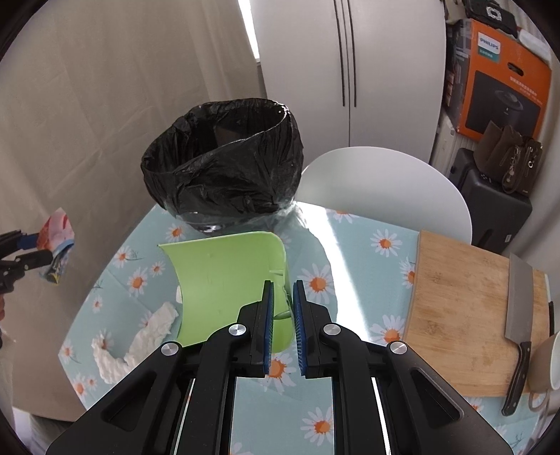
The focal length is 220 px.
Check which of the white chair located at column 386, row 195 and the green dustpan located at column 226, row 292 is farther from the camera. white chair
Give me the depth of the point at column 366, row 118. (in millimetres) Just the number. 1029
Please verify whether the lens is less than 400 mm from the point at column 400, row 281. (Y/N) Y.
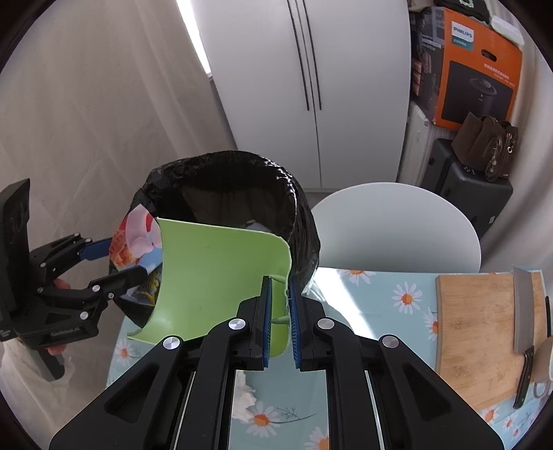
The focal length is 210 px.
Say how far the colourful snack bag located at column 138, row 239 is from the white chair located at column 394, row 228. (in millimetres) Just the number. 388
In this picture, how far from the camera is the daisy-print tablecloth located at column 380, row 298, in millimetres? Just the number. 292
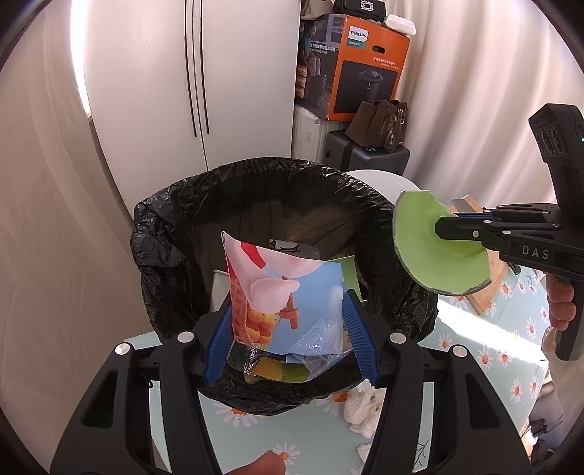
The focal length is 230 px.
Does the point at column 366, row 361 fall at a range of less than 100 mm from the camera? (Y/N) Y.
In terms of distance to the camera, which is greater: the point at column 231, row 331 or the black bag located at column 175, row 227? black bag located at column 175, row 227
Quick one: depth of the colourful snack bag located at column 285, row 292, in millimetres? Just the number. 124
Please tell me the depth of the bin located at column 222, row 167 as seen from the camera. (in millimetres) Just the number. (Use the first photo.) 225
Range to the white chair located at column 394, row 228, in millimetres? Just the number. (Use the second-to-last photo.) 342
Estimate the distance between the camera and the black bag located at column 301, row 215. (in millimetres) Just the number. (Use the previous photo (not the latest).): 190
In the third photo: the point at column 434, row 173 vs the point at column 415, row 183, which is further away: point at column 415, row 183
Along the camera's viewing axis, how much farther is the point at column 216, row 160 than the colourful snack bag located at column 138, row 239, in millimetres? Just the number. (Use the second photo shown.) 91
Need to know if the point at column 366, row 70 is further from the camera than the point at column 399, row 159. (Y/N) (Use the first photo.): Y.
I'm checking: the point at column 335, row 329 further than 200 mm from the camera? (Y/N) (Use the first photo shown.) N.
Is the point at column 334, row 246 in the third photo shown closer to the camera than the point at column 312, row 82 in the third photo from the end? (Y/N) Y.
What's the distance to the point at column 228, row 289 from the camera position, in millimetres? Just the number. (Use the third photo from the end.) 141
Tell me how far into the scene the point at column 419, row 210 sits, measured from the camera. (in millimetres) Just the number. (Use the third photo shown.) 165
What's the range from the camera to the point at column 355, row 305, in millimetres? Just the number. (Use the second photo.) 296
